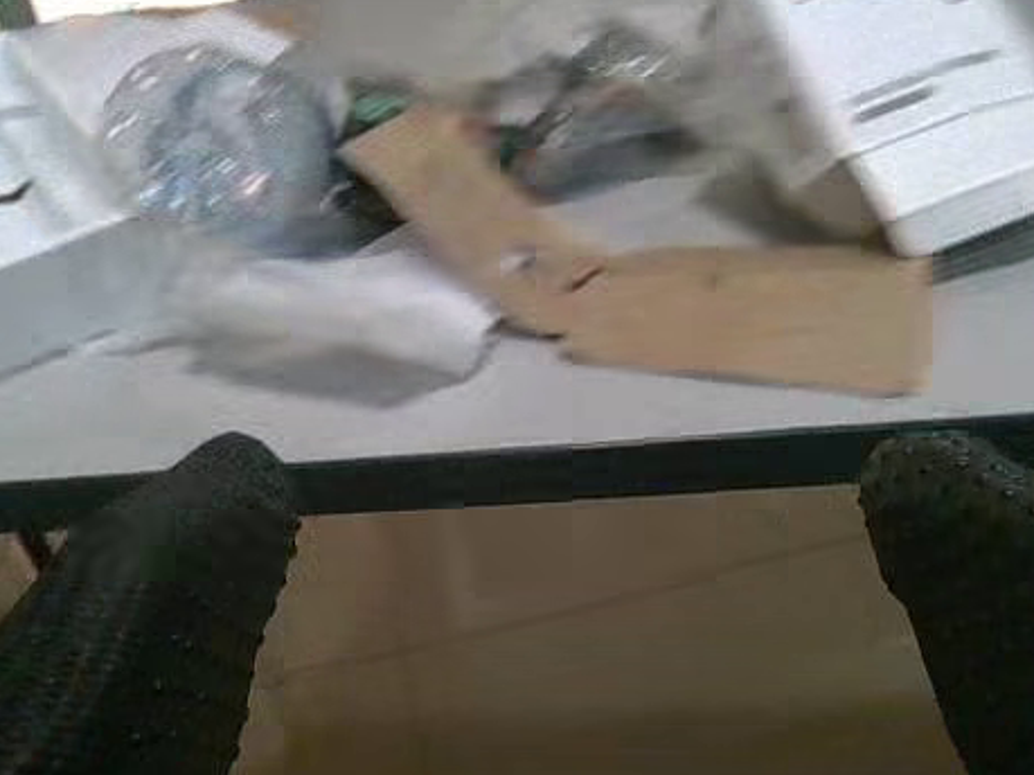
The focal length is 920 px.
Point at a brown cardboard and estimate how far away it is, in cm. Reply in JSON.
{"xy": [679, 289], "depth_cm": 24.1}
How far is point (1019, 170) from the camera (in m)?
0.237
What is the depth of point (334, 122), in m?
0.283
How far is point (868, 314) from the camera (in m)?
0.221
